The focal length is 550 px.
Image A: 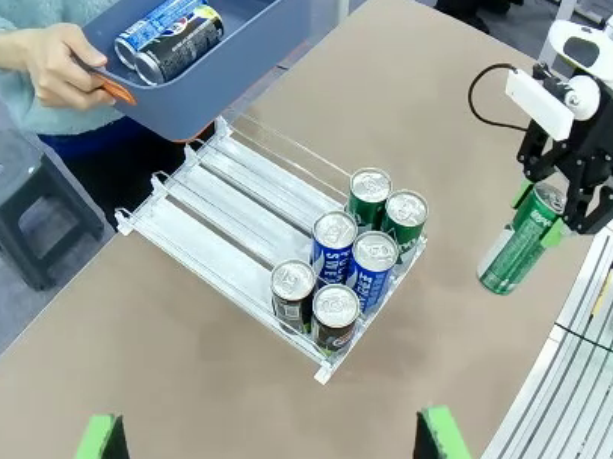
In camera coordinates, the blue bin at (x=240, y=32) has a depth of 605 millimetres.
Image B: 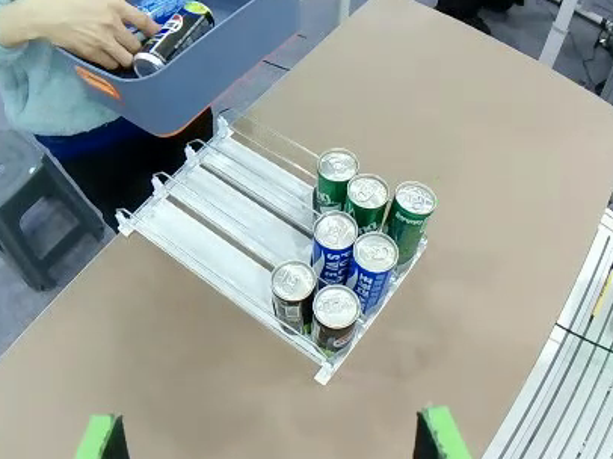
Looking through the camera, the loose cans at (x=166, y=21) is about 649 millimetres away.
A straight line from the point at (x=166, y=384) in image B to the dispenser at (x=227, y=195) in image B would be 294 millimetres long.
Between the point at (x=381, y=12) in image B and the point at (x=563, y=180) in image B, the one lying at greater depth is the point at (x=381, y=12) in image B.
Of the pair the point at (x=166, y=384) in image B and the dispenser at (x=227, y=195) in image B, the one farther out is the dispenser at (x=227, y=195) in image B.
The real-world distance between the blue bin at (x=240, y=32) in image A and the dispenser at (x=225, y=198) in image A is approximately 274 millimetres.
